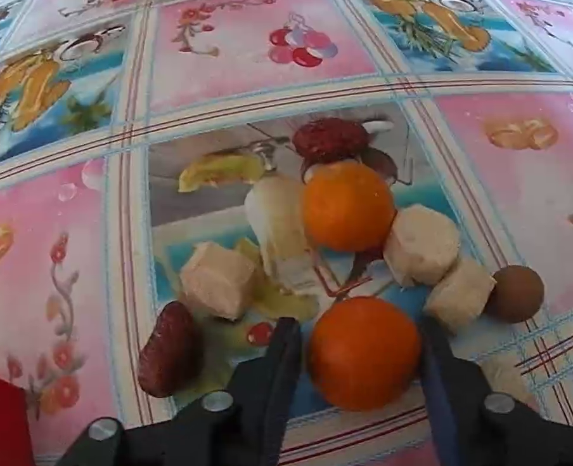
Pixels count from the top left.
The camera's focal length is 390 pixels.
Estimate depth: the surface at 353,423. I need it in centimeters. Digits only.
11.2

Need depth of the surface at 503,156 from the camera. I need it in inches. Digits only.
6.6

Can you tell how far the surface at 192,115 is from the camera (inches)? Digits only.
7.1

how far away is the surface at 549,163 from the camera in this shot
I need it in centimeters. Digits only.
16.5

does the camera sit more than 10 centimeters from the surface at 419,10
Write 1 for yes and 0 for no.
1

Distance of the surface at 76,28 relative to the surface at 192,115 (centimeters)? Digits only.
16.5

